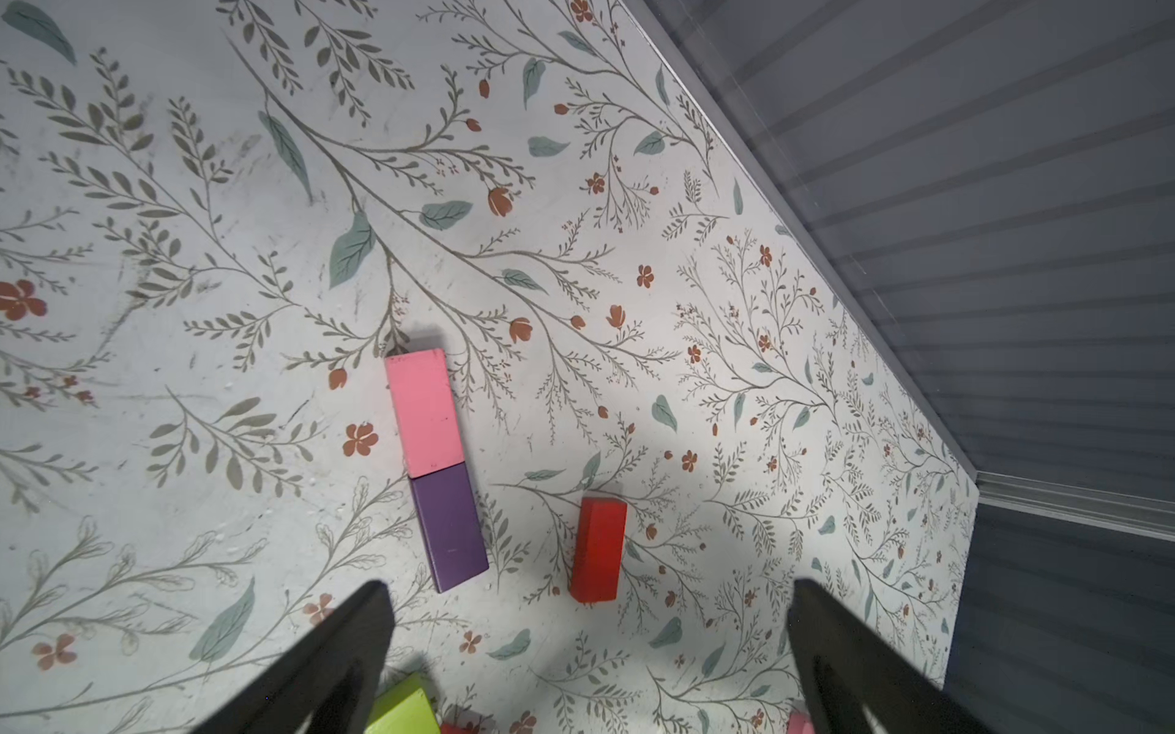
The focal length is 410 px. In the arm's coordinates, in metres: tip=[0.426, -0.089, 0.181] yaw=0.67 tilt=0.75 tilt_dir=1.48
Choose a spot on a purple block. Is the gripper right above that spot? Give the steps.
Purple block: at (448, 528)
Where the gripper would land: (438, 480)
Offset right in the image ≈ 0.006 m
Offset up in the image ≈ -0.025 m
Image right, in the arm's axes = (cos(yaw), sin(yaw)) = (cos(0.67), sin(0.67)) = (0.784, 0.621)
Image up, in the arm's axes = (-sin(yaw), cos(yaw)) = (-0.621, 0.784)
Move = offset right × image right + offset up × image up = 0.006 × (0.784, 0.621) + (-0.025) × (-0.621, 0.784) = (0.020, -0.016) m
Target = tip + move = (0.426, -0.089) + (0.020, -0.016) = (0.446, -0.105) m
Distance to move = √(0.020² + (-0.016)²) = 0.026 m
Lined up (within 0.02 m)? 0.026 ≥ 0.02, so no
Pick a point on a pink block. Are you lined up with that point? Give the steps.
Pink block: at (423, 413)
Where the gripper would land: (438, 480)
Offset right in the image ≈ -0.008 m
Offset up in the image ≈ 0.033 m
Image right, in the arm's axes = (cos(yaw), sin(yaw)) = (cos(0.67), sin(0.67)) = (0.784, 0.621)
Image up, in the arm's axes = (-sin(yaw), cos(yaw)) = (-0.621, 0.784)
Move = offset right × image right + offset up × image up = -0.008 × (0.784, 0.621) + 0.033 × (-0.621, 0.784) = (-0.027, 0.021) m
Target = tip + move = (0.426, -0.089) + (-0.027, 0.021) = (0.399, -0.068) m
Distance to move = √((-0.027)² + 0.021²) = 0.034 m
Lined up (within 0.02 m)? 0.034 ≥ 0.02, so no
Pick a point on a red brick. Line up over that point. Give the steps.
Red brick: at (597, 549)
Where the gripper would land: (438, 480)
Offset right in the image ≈ 0.100 m
Offset up in the image ≈ -0.054 m
Image right, in the arm's axes = (cos(yaw), sin(yaw)) = (cos(0.67), sin(0.67)) = (0.784, 0.621)
Image up, in the arm's axes = (-sin(yaw), cos(yaw)) = (-0.621, 0.784)
Move = offset right × image right + offset up × image up = 0.100 × (0.784, 0.621) + (-0.054) × (-0.621, 0.784) = (0.112, 0.020) m
Target = tip + move = (0.426, -0.089) + (0.112, 0.020) = (0.538, -0.069) m
Distance to move = √(0.112² + 0.020²) = 0.114 m
Lined up before the move (within 0.02 m)? 0.114 ≥ 0.02, so no
